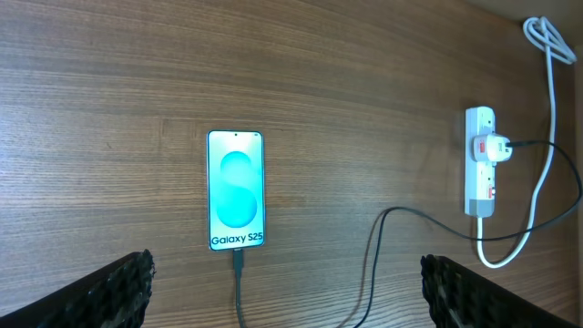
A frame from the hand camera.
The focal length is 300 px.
- How much farther forward along the gripper's pointing direction is the phone @ [235, 173] than the fingertips? [cm] No need to be exact.
- around 25 cm
- Sideways distance, fingertips to the phone @ [235, 173]? [cm] No need to be exact.
- left: 7 cm
